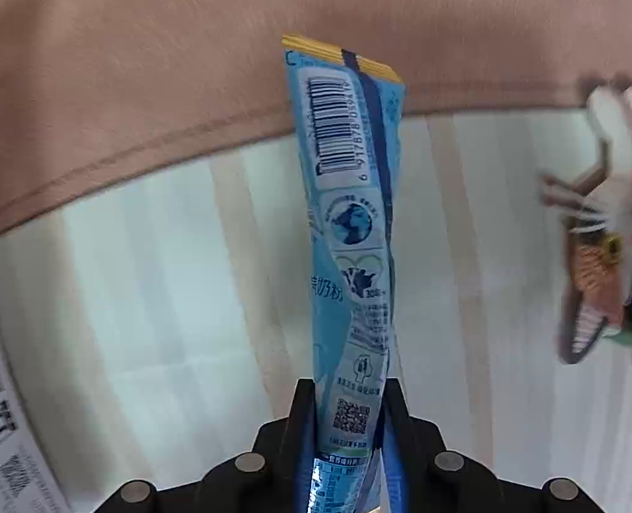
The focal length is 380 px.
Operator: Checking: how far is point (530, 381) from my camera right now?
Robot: 16.3 cm
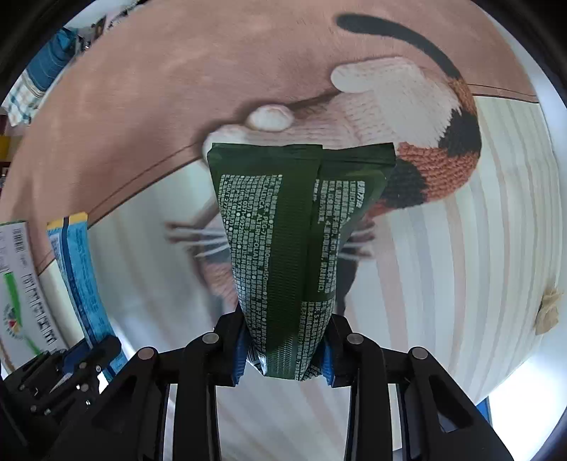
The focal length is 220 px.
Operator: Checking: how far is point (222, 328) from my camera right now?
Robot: 8.5 cm
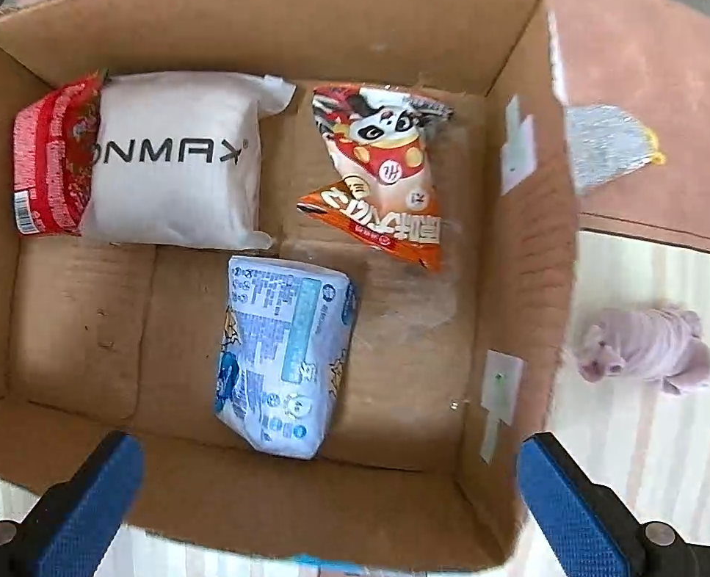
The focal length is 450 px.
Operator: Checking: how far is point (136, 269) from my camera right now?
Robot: 26.5 cm
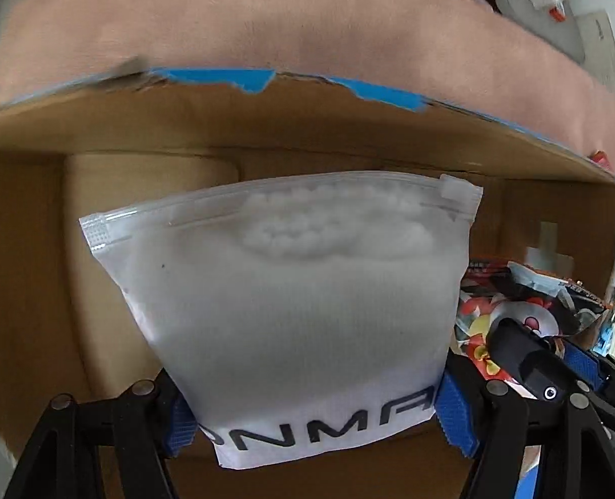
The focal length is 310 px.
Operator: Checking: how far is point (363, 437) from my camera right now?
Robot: 9.0 cm
